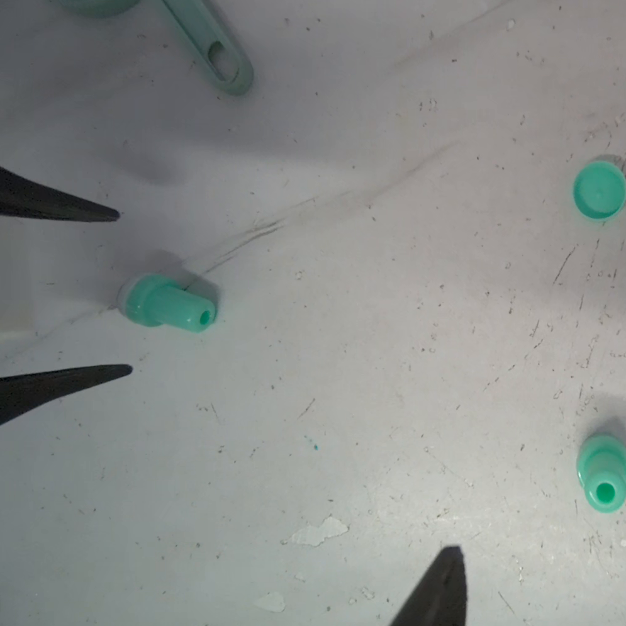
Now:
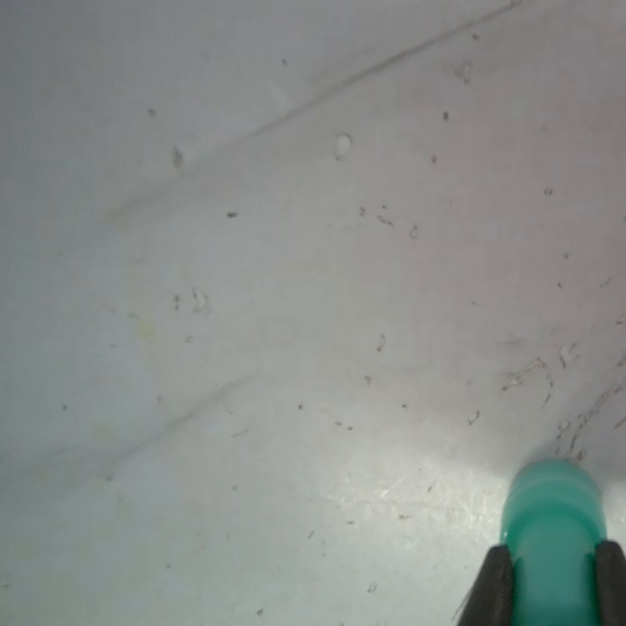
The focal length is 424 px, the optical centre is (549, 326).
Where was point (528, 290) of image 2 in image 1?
[598, 87]
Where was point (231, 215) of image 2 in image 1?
[454, 60]
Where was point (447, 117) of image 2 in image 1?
[560, 8]
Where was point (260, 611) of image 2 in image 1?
[441, 286]
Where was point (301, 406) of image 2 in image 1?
[478, 157]
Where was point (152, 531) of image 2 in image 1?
[388, 237]
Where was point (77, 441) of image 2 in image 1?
[356, 186]
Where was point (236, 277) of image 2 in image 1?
[452, 91]
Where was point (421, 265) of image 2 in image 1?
[545, 78]
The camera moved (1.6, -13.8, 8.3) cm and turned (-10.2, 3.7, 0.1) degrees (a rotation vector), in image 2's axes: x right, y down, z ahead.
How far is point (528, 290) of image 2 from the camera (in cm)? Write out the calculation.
Same point in image 1: (598, 87)
Lens distortion: small, but non-square pixels can throw off triangulation
Depth by eye ≈ 10.5 cm
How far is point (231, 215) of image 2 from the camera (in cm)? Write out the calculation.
Same point in image 1: (454, 60)
Lens distortion: small, but non-square pixels can throw off triangulation
Depth by eye ≈ 10.5 cm
